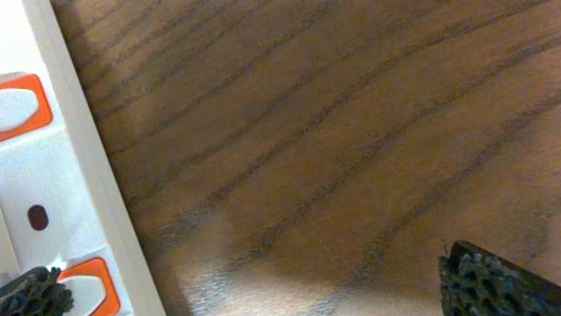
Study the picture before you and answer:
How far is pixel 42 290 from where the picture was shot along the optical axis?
8.9cm

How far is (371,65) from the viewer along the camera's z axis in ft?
0.380

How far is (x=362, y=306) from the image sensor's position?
0.380ft

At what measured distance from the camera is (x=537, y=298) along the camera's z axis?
0.071m

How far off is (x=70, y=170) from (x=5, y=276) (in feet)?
0.101

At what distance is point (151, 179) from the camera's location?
120 mm

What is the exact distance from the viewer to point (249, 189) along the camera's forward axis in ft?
0.388

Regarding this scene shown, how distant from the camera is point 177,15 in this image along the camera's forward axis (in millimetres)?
120

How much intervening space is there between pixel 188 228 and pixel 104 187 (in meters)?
0.028

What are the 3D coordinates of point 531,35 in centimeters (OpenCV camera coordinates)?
(6.7, -3.3, 11.3)

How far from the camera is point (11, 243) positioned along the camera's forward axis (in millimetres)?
87

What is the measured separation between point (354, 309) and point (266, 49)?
0.079m

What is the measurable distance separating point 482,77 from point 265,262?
79 millimetres

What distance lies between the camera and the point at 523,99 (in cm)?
11.3

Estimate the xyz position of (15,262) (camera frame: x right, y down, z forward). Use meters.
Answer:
(-0.062, 0.024, 0.086)

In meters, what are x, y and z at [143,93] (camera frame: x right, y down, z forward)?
(-0.044, -0.020, 0.121)

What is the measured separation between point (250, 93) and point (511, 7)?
75 mm

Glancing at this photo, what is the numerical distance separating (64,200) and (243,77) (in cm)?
6.2
